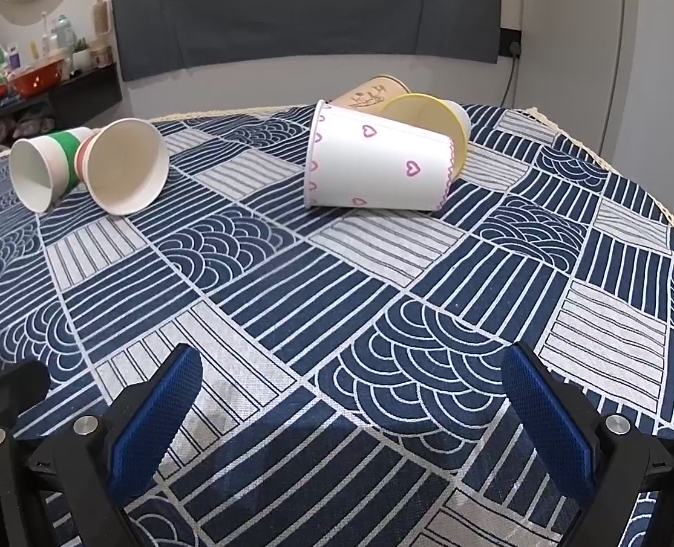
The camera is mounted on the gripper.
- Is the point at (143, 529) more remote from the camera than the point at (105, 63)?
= no
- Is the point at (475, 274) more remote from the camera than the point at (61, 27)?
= no
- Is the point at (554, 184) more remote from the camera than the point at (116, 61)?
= no
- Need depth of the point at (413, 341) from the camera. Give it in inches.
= 7
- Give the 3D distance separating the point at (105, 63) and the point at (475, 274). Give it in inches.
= 48
